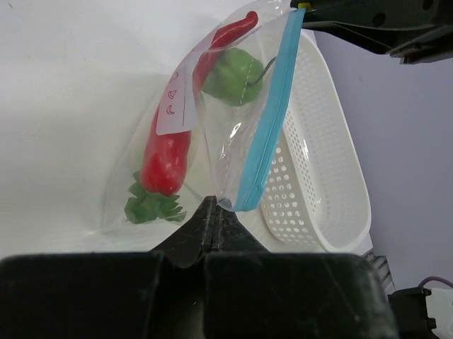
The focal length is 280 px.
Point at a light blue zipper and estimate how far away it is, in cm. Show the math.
Position in the image: (258, 162)
Endpoints: (264, 108), (284, 114)
Size in the image = sqrt((284 - 264)^2 + (114 - 108)^2) = 21 px
True size ≈ 1.1 cm
Depth = focal length * true size / size in the image = 280 * 1.1 / 21 = 14.7 cm
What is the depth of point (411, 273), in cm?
68.1
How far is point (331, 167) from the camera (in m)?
0.522
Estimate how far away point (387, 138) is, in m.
0.708
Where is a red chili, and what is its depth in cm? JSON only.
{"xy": [164, 169], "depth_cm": 18.1}
